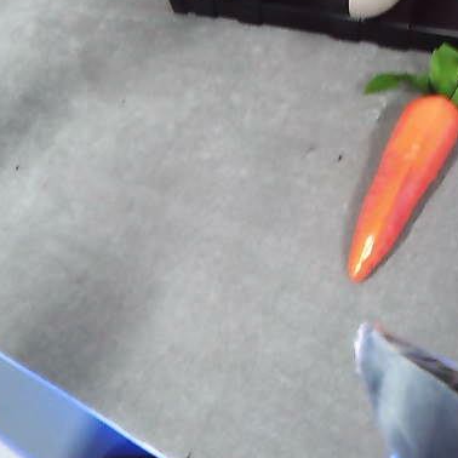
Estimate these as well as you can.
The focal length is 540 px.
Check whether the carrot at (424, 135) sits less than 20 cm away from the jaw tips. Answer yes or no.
no
